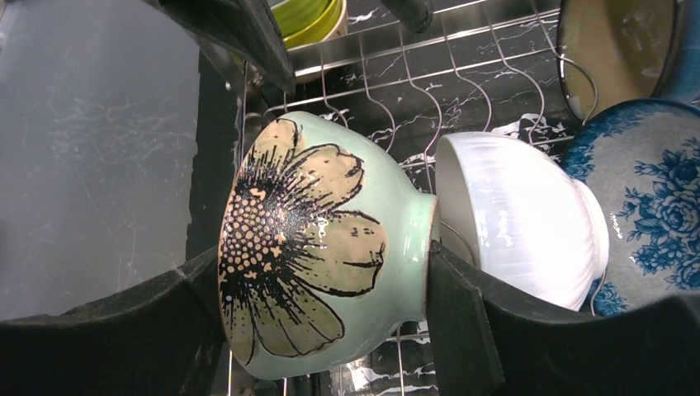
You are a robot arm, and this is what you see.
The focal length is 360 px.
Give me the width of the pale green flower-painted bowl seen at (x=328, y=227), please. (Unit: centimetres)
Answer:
7.1
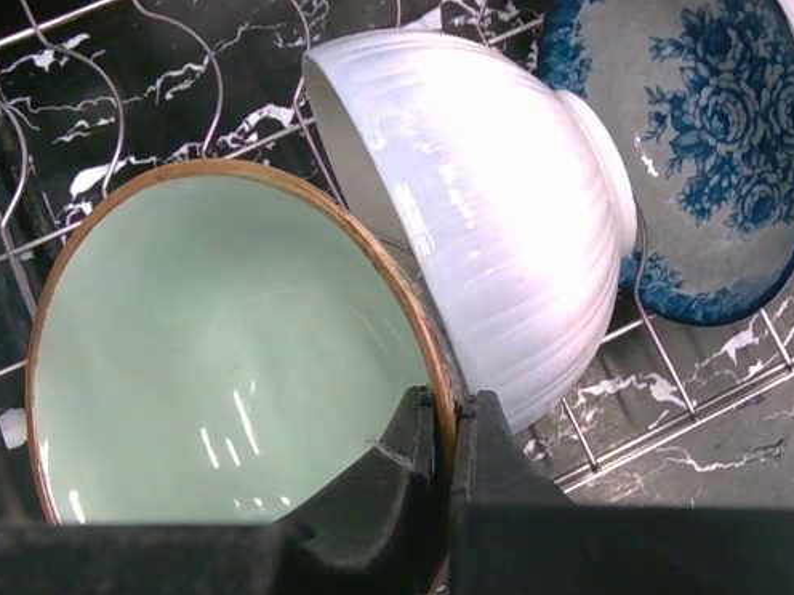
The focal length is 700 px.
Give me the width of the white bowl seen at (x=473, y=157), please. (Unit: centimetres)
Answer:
9.4
